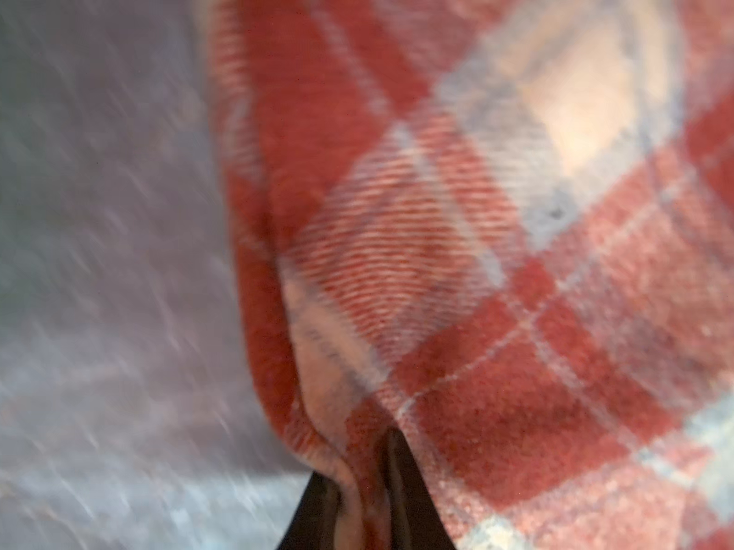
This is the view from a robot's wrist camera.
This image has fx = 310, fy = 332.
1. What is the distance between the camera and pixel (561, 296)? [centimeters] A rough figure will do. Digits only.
8
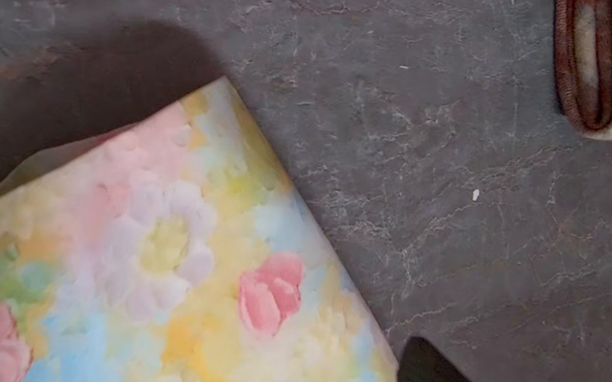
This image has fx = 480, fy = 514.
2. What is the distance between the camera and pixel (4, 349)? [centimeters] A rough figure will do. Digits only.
15
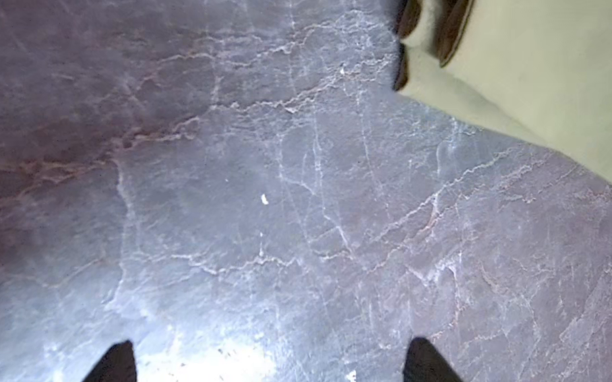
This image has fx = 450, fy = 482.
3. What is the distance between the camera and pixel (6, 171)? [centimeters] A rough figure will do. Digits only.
11
